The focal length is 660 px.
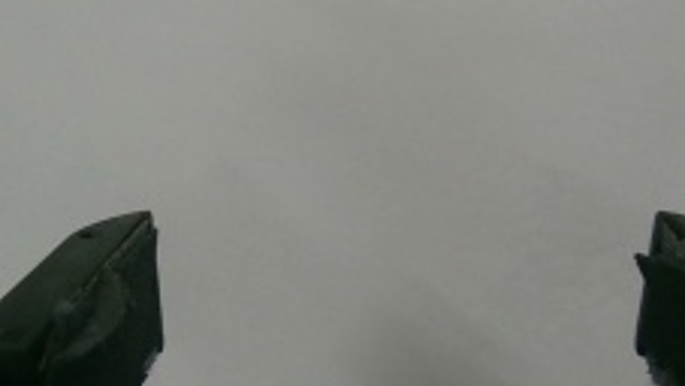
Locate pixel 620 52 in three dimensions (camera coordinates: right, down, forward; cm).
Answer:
(7.9, -4.0, 18.6)

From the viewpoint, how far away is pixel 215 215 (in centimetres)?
17.1

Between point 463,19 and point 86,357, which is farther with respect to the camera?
point 463,19

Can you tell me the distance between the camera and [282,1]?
0.203 metres

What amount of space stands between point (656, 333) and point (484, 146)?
0.090m

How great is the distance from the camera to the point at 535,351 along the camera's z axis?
0.493 feet

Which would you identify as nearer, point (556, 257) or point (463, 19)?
point (556, 257)

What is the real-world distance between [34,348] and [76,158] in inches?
4.97

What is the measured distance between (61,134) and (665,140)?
6.46 inches

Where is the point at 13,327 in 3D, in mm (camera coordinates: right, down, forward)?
(-34, 14, 67)

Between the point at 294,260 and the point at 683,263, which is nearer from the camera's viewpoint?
the point at 683,263

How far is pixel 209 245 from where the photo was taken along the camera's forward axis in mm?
167

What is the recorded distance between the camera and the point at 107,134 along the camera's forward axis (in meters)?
0.184

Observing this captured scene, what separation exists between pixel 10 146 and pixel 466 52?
13.1 centimetres

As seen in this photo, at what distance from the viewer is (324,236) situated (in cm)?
16.6

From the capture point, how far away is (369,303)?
0.158m

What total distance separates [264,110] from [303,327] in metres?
0.063

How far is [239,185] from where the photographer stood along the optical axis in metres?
0.174

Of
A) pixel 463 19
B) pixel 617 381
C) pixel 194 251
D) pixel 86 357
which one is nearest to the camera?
pixel 86 357

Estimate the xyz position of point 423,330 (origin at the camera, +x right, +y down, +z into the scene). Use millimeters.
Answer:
(19, 32, 154)

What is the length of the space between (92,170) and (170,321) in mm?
50

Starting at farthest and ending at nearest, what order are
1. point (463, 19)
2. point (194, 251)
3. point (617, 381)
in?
point (463, 19)
point (194, 251)
point (617, 381)

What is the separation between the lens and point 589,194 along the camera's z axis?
0.167m
